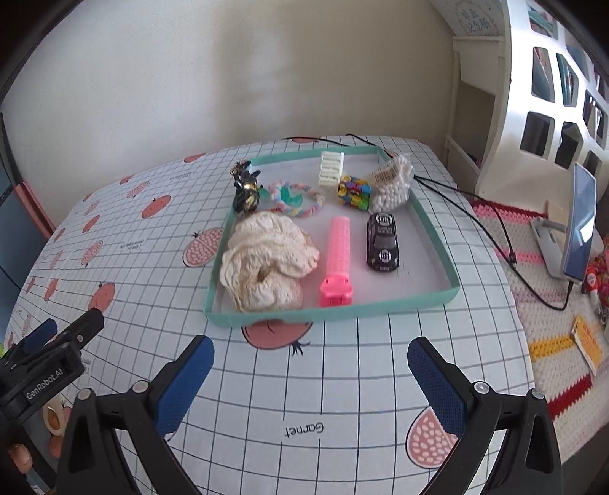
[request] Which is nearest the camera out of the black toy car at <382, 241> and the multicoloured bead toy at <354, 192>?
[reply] The black toy car.
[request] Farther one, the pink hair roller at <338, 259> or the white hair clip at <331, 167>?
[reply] The white hair clip.
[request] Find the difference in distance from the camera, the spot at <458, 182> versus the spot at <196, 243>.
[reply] Roughly 145 millimeters.
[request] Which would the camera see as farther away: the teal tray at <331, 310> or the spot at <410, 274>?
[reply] The spot at <410, 274>.
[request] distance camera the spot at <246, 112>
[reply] Roughly 478 millimeters.
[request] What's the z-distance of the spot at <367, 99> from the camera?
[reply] Roughly 433 millimeters.
